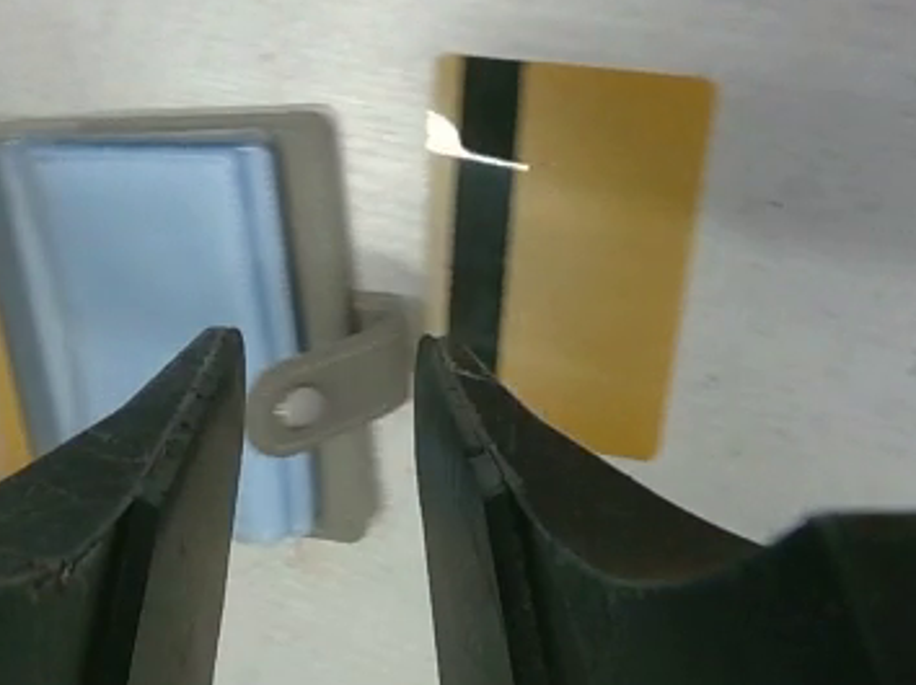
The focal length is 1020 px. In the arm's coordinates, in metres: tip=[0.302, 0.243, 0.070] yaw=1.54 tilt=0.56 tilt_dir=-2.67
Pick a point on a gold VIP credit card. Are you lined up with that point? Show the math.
Gold VIP credit card: pixel (567, 169)
Going straight down, the gripper lands at: (430, 193)
Gap right in the image ≈ 0.028 m
Gap up in the image ≈ 0.008 m
Image right, in the arm's axes = (cos(yaw), sin(yaw)) = (cos(1.54), sin(1.54)) = (0.031, 1.000)
Image up, in the arm's axes = (-sin(yaw), cos(yaw)) = (-1.000, 0.031)
Move = gap right · image right + gap up · image up = 0.028 · (0.031, 1.000) + 0.008 · (-1.000, 0.031) = (-0.007, 0.028) m
Goal = tip + move = (0.302, 0.243) + (-0.007, 0.028) = (0.295, 0.271) m
Distance to move = √((-0.007)² + 0.028²) = 0.029 m
Lined up (within 0.02 m)? 0.029 ≥ 0.02, so no
